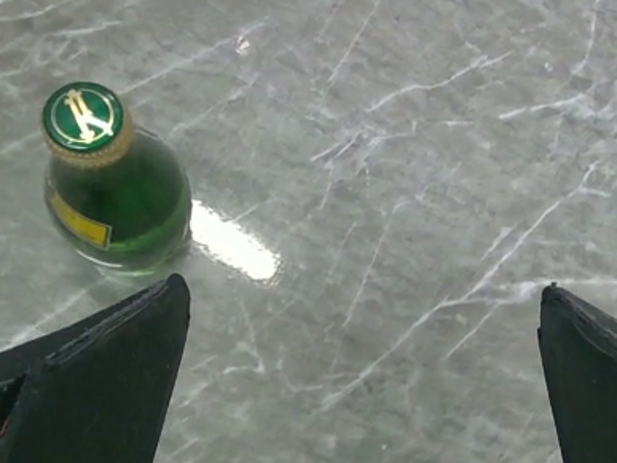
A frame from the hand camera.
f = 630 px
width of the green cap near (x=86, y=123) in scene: 2.6 cm
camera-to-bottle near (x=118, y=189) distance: 25.3 cm
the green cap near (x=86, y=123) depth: 20.6 cm
